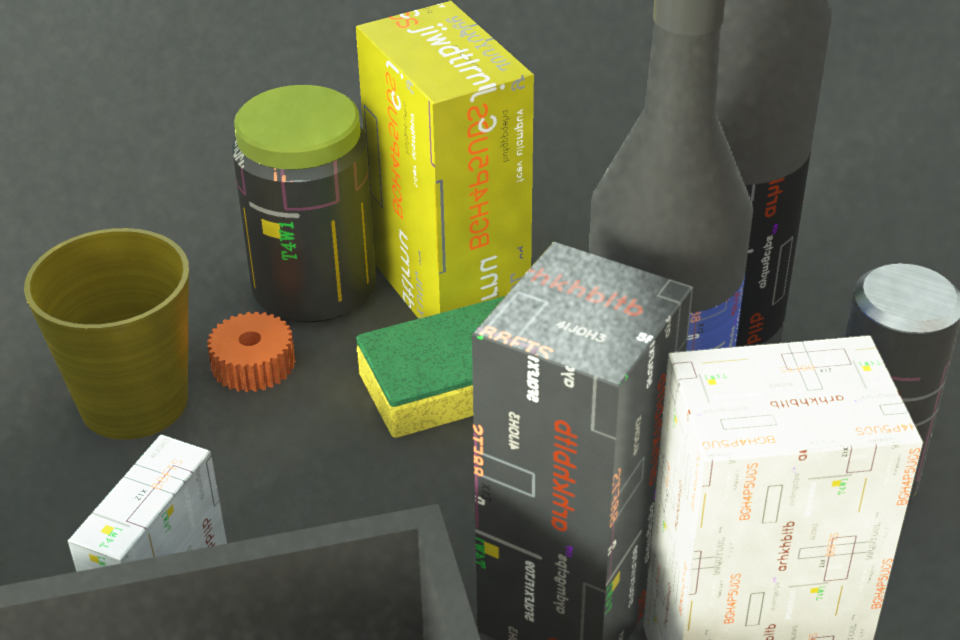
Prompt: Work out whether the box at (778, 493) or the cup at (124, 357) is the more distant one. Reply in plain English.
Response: It would be the cup.

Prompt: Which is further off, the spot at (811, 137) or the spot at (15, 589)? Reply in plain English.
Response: The spot at (811, 137), it's more distant.

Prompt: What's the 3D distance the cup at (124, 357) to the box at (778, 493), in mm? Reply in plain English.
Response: About 375 mm apart.

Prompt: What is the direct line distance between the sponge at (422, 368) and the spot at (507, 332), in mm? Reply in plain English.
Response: Close to 237 mm.

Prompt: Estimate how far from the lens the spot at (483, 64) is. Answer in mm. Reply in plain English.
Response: Roughly 828 mm.

